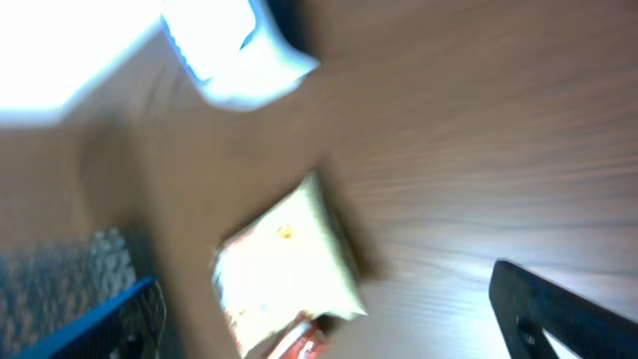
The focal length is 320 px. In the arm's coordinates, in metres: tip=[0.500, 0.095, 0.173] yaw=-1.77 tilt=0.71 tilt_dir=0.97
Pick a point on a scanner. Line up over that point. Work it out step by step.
Scanner: pixel (234, 55)
Spot straight below the gripper: (471, 194)
Gap right in the image ≈ -0.166 m
Gap up in the image ≈ 0.103 m
Image right, in the arm's axes = (cos(yaw), sin(yaw)) = (cos(-1.77), sin(-1.77)) = (-0.198, -0.980)
Image up, in the arm's axes = (-sin(yaw), cos(yaw)) = (0.980, -0.198)
Move = gap right · image right + gap up · image up = -0.166 · (-0.198, -0.980) + 0.103 · (0.980, -0.198) = (0.134, 0.142) m
Goal = tip + move = (0.500, 0.095) + (0.134, 0.142) = (0.634, 0.237) m
Length of the move = √(0.134² + 0.142²) = 0.195 m
Lined up before moving (within 0.02 m)? 0.195 ≥ 0.02, so no
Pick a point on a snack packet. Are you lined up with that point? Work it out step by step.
Snack packet: pixel (289, 269)
Spot straight below the gripper: (471, 194)
Gap right in the image ≈ -0.147 m
Gap up in the image ≈ -0.089 m
Image right, in the arm's axes = (cos(yaw), sin(yaw)) = (cos(-1.77), sin(-1.77)) = (-0.198, -0.980)
Image up, in the arm's axes = (-sin(yaw), cos(yaw)) = (0.980, -0.198)
Move = gap right · image right + gap up · image up = -0.147 · (-0.198, -0.980) + (-0.089) · (0.980, -0.198) = (-0.058, 0.162) m
Goal = tip + move = (0.500, 0.095) + (-0.058, 0.162) = (0.442, 0.257) m
Length of the move = √((-0.058)² + 0.162²) = 0.172 m
Lined up (within 0.02 m)? 0.172 ≥ 0.02, so no
